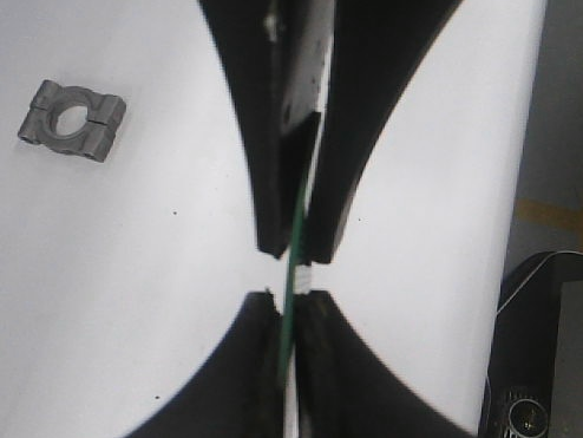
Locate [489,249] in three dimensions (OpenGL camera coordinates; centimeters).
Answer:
(9.3, -1.4, -27.6)

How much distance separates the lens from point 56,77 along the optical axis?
0.334 m

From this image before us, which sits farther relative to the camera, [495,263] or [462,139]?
[462,139]

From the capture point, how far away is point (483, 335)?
265mm

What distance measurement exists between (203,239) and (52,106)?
0.115m

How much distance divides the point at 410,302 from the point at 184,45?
0.627 feet

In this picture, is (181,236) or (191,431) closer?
(191,431)

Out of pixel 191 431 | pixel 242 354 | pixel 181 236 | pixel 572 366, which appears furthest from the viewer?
pixel 572 366

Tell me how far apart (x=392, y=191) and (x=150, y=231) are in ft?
0.408

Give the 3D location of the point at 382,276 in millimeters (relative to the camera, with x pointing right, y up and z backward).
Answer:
(43, -27, -278)

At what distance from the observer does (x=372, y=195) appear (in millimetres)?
291

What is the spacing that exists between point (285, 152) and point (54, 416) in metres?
0.218

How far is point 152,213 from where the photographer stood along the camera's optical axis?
0.986 feet

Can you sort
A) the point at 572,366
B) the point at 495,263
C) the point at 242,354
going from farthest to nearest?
1. the point at 572,366
2. the point at 495,263
3. the point at 242,354

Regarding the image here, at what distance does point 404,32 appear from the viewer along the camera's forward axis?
4.00 inches

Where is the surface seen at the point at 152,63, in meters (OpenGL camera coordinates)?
(-0.080, 0.089, -0.331)

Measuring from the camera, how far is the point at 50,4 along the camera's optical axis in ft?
1.153

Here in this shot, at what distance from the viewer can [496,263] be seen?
27.4cm

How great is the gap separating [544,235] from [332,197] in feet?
3.261

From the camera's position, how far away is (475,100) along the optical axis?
302 millimetres

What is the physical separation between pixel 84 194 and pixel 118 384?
0.330 feet

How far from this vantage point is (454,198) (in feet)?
0.939

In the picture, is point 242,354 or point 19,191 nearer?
point 242,354
